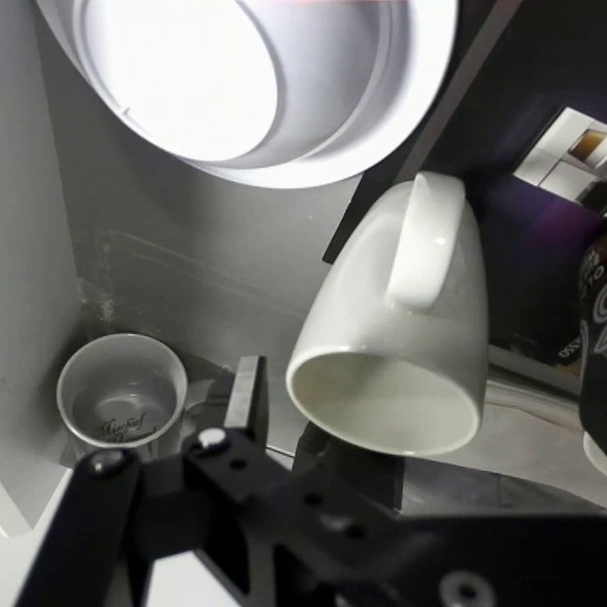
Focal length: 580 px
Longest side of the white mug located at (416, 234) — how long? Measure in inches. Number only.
4.3

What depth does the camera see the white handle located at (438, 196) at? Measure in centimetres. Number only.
20.7

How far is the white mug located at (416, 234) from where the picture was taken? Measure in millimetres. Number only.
190

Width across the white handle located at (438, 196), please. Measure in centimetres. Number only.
1.8

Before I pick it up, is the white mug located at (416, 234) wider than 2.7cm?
Yep.

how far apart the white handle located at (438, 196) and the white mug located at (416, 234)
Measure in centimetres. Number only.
2.6

